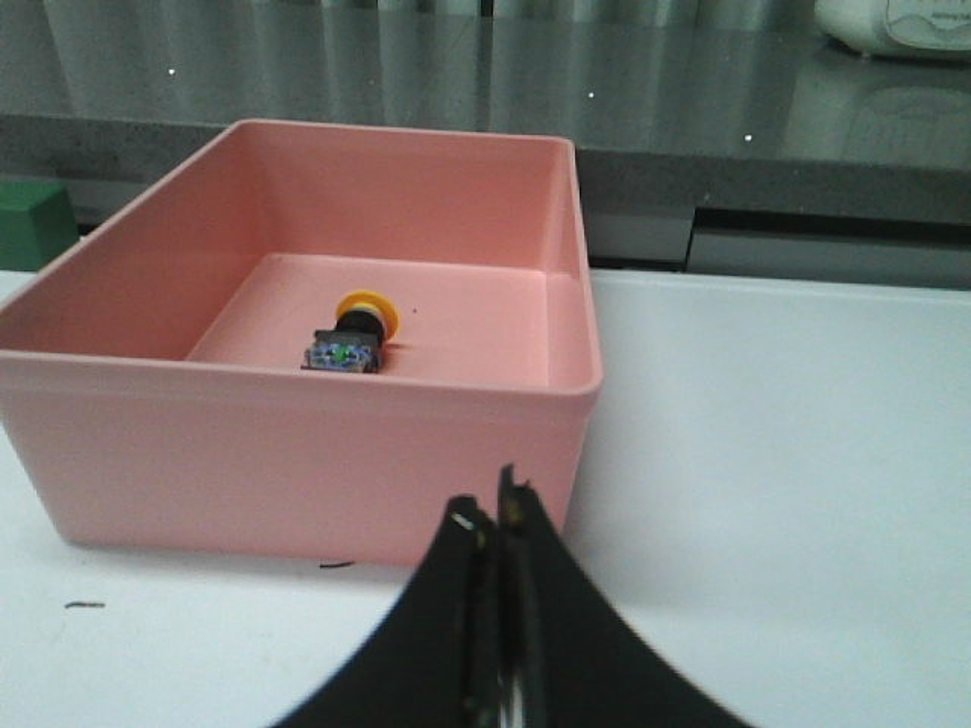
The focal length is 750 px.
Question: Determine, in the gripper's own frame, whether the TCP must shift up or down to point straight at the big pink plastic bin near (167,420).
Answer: down

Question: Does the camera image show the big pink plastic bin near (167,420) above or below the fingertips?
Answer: above

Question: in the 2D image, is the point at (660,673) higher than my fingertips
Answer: no

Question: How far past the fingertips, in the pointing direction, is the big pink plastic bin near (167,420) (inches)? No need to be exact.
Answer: 6

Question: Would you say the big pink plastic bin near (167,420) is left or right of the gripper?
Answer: left

